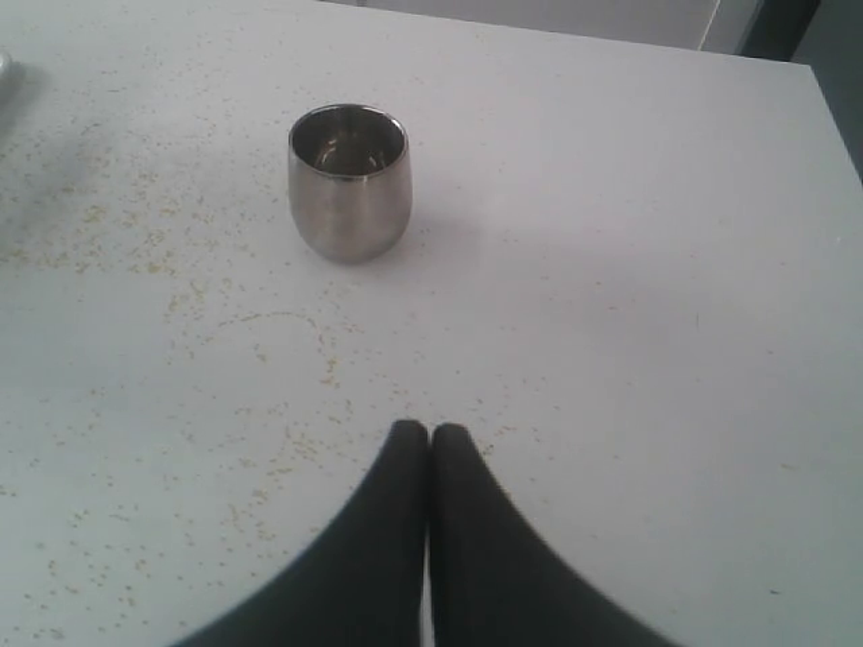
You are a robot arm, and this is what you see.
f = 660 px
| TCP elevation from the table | 0.197 meters |
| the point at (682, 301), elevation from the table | 0.000 meters |
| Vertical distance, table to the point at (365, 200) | 0.057 meters |
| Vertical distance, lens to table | 0.310 meters |
